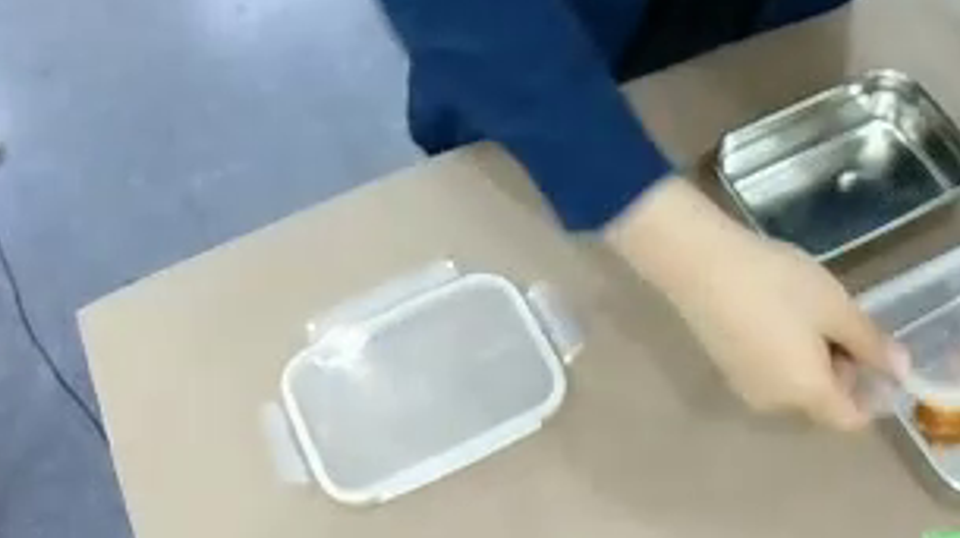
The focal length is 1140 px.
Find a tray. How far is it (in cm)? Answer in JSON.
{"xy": [860, 162], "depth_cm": 89.4}
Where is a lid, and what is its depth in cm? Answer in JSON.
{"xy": [435, 369], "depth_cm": 80.3}
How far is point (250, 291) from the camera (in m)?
0.846
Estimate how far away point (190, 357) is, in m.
0.818
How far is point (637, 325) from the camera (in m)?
0.821
